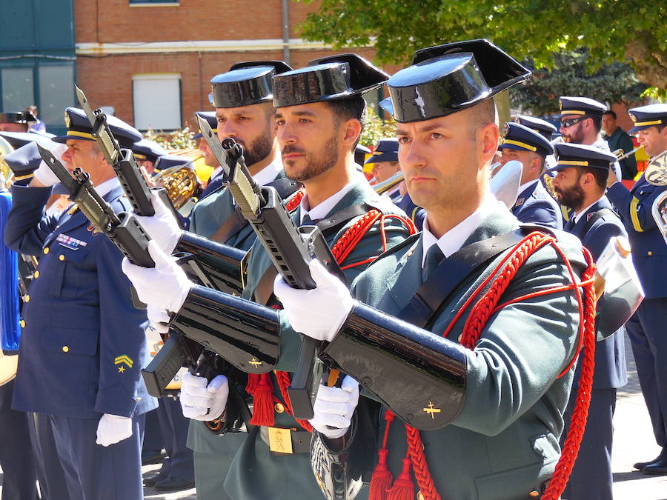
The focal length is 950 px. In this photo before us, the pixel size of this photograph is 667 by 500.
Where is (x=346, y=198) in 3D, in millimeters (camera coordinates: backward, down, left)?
(-3266, -175, -44)

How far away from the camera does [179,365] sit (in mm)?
2779

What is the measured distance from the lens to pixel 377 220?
3.08 metres

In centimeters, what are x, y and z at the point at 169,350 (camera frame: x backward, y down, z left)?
(-272, 29, 47)

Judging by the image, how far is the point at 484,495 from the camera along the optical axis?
83.5 inches

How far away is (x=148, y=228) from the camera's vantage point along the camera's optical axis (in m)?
3.35

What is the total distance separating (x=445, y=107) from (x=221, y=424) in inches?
56.6

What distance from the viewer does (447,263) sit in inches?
90.2

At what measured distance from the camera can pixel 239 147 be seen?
1.94m

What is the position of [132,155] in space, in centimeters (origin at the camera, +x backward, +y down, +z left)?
(-305, -30, 64)

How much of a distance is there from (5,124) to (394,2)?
21.8ft

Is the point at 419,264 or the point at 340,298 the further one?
the point at 419,264

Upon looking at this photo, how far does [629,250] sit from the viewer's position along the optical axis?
264 cm

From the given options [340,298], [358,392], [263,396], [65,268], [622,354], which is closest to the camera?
[340,298]

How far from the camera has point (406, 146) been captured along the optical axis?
2393 millimetres

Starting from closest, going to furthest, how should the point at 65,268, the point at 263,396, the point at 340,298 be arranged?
the point at 340,298 < the point at 263,396 < the point at 65,268

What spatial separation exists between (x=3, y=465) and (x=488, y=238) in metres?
4.09

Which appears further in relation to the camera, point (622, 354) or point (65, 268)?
point (622, 354)

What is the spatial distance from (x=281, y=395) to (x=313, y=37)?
1275cm

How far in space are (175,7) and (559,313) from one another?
2196 cm

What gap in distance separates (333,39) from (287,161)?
41.0ft

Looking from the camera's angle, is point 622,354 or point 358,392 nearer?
point 358,392

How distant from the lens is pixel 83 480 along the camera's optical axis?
13.9 feet
